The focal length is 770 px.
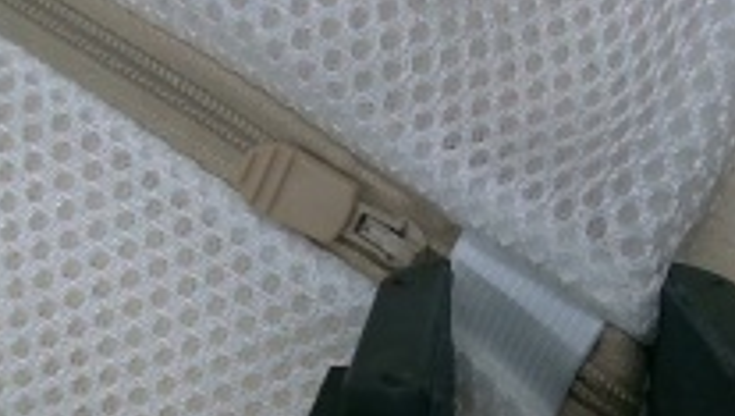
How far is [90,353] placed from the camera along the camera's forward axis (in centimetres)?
10.2

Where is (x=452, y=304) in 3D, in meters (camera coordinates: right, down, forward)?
(0.010, 0.012, 0.093)

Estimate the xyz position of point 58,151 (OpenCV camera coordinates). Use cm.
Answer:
(-3.9, -0.7, 10.6)

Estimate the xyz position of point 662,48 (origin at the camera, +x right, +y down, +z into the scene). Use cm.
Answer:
(3.6, -1.9, 9.1)

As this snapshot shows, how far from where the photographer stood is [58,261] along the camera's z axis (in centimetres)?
10.4

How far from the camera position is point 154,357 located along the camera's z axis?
10.0cm

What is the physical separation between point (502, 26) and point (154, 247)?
0.052 m

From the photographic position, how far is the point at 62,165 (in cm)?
10.6

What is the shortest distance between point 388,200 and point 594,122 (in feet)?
0.088

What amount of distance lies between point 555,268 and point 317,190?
3.0 cm

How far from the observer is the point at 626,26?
9.3 cm

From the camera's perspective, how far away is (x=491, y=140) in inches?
3.72

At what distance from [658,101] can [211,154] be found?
0.055 meters

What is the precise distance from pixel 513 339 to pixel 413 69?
0.116 feet

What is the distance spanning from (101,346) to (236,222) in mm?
23

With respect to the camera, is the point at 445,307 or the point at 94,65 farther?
the point at 94,65

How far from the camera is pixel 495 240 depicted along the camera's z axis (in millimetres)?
93

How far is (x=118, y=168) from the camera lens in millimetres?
104

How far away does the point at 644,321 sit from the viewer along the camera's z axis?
8.6cm
